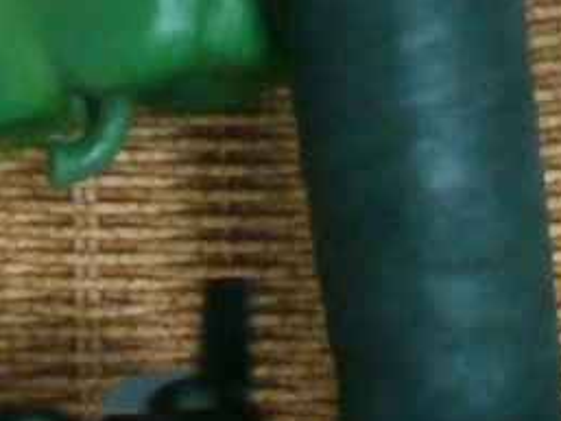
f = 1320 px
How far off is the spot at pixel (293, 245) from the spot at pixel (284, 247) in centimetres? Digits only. 0.2
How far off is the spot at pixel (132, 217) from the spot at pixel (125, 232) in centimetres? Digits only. 0.3
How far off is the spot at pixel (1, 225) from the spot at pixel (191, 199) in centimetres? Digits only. 4.1
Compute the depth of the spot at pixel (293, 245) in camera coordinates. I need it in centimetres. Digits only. 26.8
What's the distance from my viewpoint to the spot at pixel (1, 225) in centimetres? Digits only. 27.5
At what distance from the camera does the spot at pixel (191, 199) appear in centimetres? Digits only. 27.0
